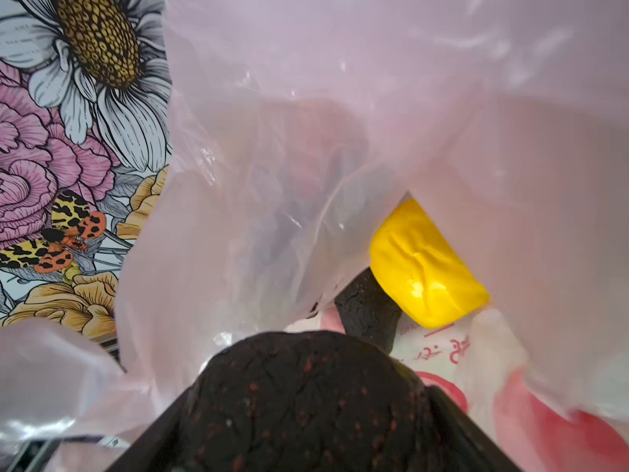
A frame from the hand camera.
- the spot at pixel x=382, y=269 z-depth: 15.8 cm
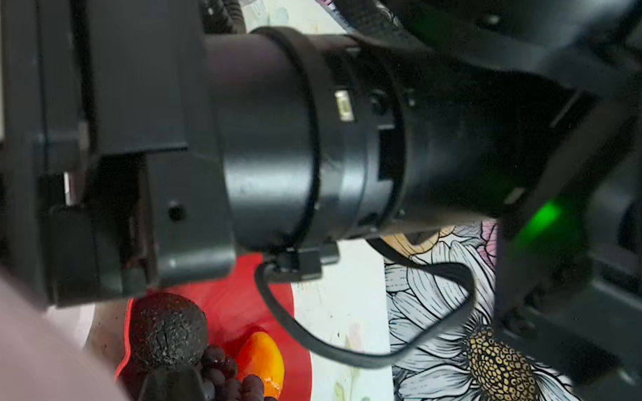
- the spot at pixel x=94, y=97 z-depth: 7.2 cm
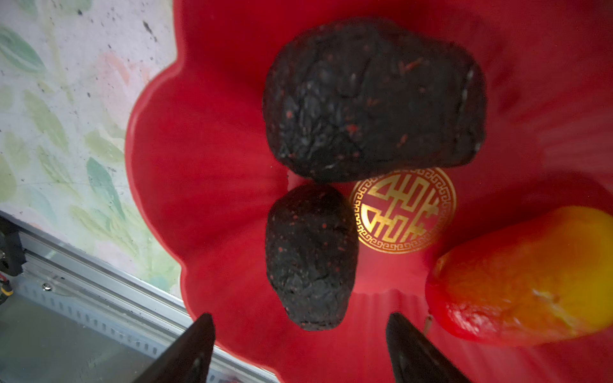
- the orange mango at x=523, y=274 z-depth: 9.2 cm
